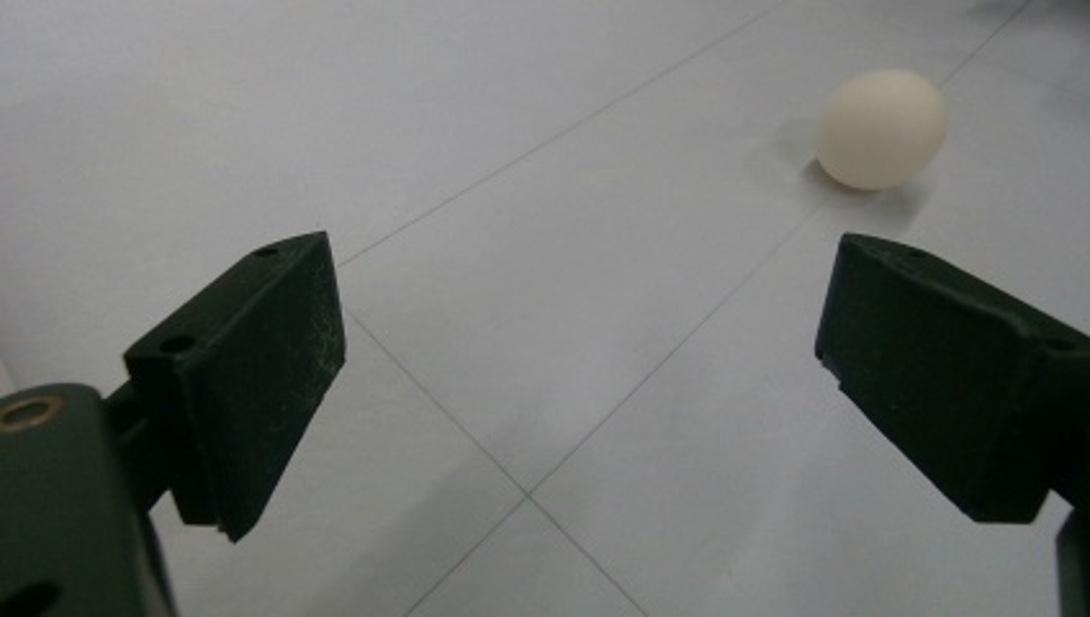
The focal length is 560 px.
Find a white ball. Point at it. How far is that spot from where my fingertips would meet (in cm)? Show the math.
Where the fingertips would meet: pixel (568, 283), depth: about 10.8 cm
White ball: pixel (883, 119), depth: about 17.9 cm
Forward = object depth - fingertip depth = 17.9 - 10.8 = 7.1 cm
Right of the fingertips: about 10.5 cm
Down from the fingertips: about -5.7 cm
Straight-line distance = sqrt(forward^2 + right^2 + down^2) = sqrt(7.1^2 + 10.5^2 + (-5.7)^2) = 13.9 cm
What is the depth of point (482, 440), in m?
0.136
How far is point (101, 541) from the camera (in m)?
0.045
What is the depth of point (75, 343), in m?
0.148
